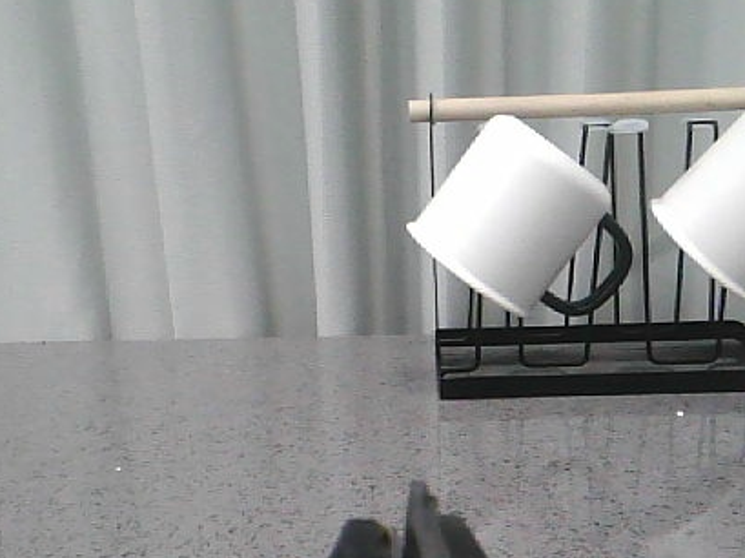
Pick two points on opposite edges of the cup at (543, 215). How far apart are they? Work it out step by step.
Actual size ~ 8.8 cm
Opposite edges: (483, 294), (582, 166)
Size in pixels = sqrt((582 - 483)**2 + (294 - 166)**2) = 162 px
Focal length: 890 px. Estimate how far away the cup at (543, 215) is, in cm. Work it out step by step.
Distance from the camera = focal length * actual size / size in pixels = 890 * 8.8 / 162 = 48.3 cm
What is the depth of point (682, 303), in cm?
69.3
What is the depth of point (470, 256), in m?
0.502
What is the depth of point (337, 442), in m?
0.491
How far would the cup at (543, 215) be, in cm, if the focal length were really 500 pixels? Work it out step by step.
Distance from the camera = focal length * actual size / size in pixels = 500 * 8.8 / 162 = 27.2 cm
